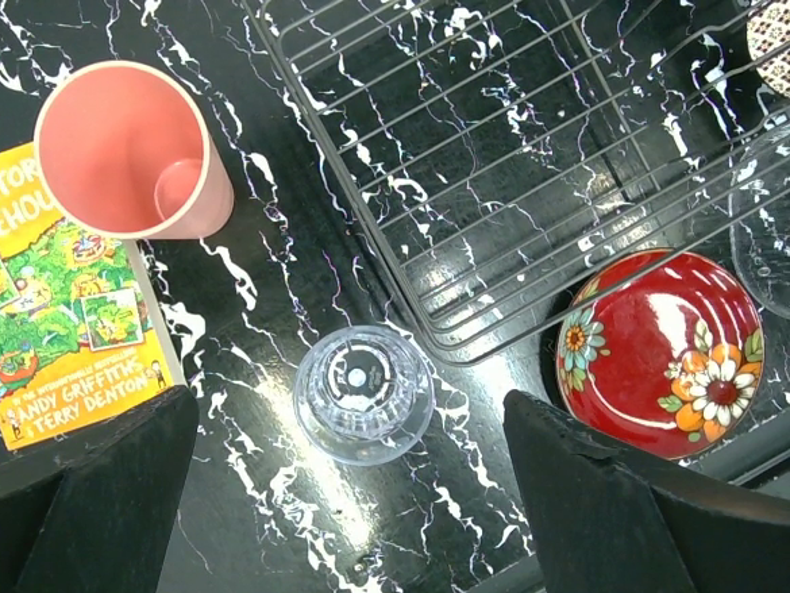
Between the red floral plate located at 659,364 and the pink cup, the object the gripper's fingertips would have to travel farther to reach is the red floral plate.
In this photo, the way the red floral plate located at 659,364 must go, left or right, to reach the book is left.
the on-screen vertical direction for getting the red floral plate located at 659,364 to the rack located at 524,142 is up
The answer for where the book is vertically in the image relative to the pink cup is down.
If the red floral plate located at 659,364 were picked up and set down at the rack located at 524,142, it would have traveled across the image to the left.
